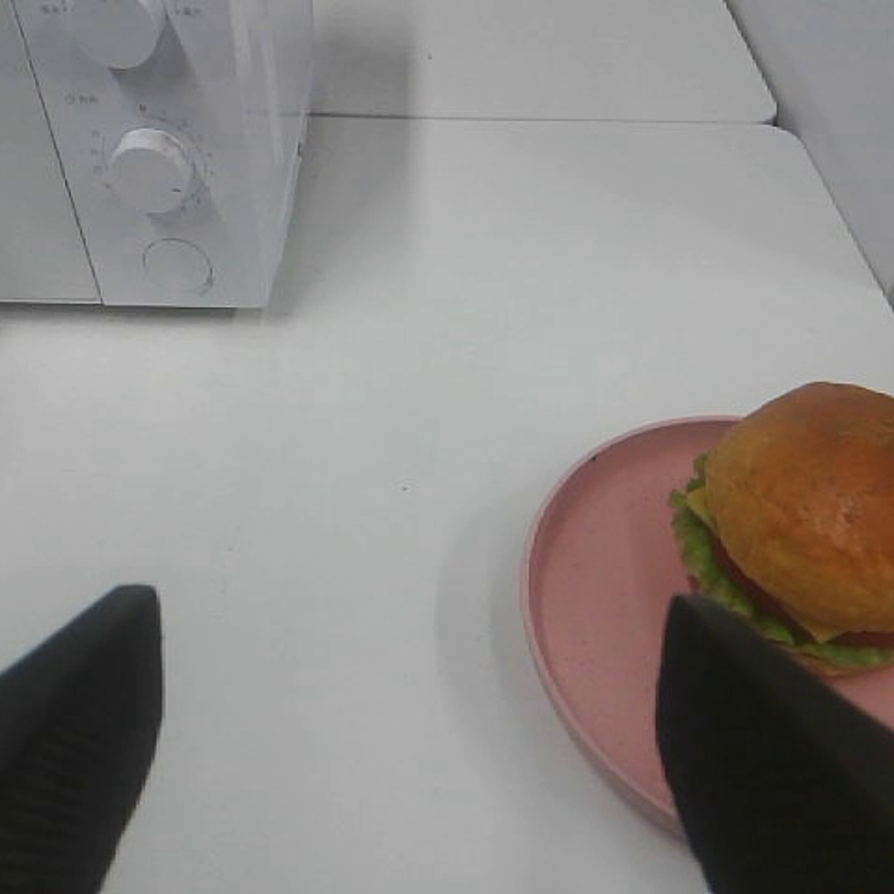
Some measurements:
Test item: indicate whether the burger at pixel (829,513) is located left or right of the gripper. Right
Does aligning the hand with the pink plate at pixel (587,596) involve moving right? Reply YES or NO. YES
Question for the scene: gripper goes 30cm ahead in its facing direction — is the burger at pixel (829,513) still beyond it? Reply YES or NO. NO
